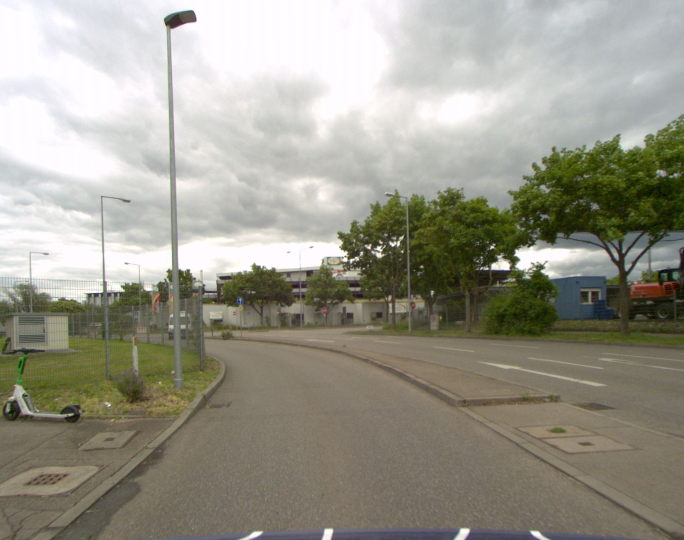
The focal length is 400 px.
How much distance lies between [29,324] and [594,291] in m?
33.0

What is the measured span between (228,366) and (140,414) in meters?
8.18

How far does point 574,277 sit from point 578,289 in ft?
2.66

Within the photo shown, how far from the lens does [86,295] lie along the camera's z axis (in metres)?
9.46

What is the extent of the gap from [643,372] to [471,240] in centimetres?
1606

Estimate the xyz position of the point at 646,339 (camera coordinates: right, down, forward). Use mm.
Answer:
(13112, 3089, 17575)

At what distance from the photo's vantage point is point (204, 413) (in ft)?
24.0

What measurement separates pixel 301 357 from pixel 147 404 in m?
9.78

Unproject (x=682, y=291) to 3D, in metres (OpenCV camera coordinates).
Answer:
(18.46, 1.31, 22.55)

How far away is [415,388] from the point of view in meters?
8.63

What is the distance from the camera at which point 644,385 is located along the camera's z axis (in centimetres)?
864

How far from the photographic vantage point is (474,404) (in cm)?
652

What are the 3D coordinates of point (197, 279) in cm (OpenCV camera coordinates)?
(-2589, 191, 7131)

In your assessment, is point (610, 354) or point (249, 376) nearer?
point (249, 376)

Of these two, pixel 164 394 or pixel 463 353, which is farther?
pixel 463 353

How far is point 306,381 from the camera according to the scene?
10635mm

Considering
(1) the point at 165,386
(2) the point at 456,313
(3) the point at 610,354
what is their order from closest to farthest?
(1) the point at 165,386 → (3) the point at 610,354 → (2) the point at 456,313

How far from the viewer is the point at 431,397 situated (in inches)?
299

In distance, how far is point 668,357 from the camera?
13.5 m

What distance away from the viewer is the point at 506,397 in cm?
718

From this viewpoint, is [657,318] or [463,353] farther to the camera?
[657,318]

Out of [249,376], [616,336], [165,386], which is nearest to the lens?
[165,386]

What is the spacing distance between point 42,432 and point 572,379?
35.9 feet
